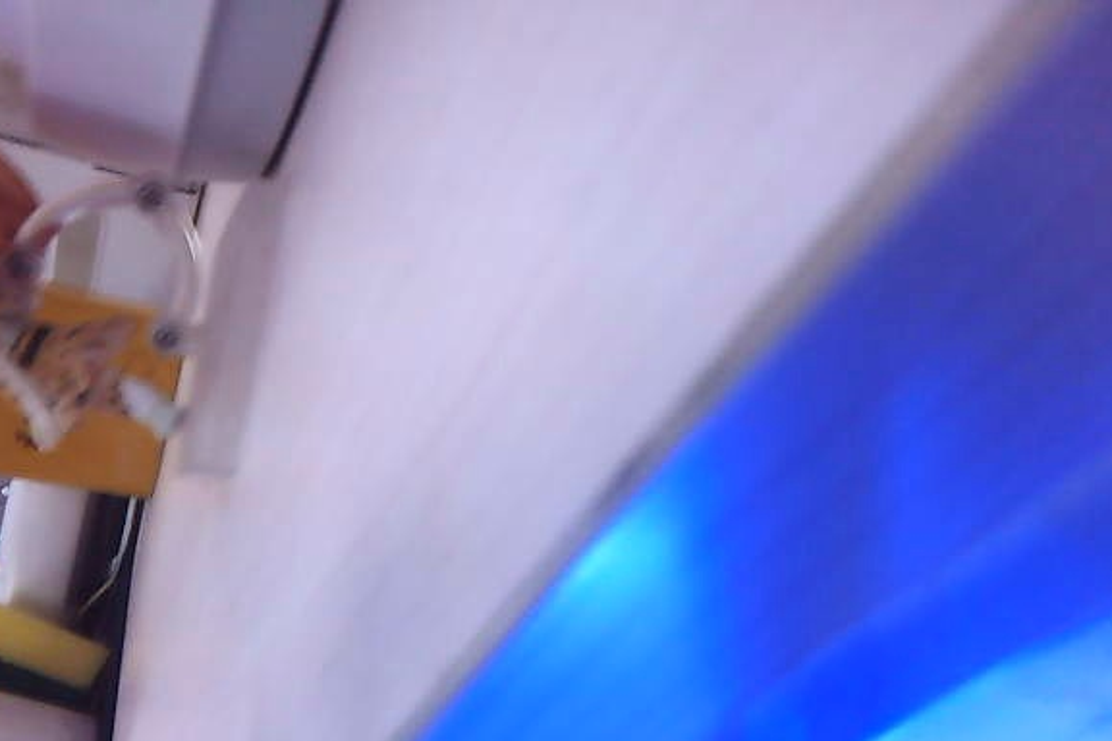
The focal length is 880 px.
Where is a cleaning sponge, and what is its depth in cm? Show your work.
Position in the image: (33, 657)
Endpoints: (1, 688), (32, 617)
Apparent size = √((32 - 1)² + (688 - 617)²) = 77 px
Real size ≈ 3.6 cm
Distance = focal length · real size / apparent size = 880 · 3.6 / 77 = 41.1 cm
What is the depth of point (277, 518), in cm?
12.7
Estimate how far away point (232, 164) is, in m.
0.194
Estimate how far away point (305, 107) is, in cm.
17.5
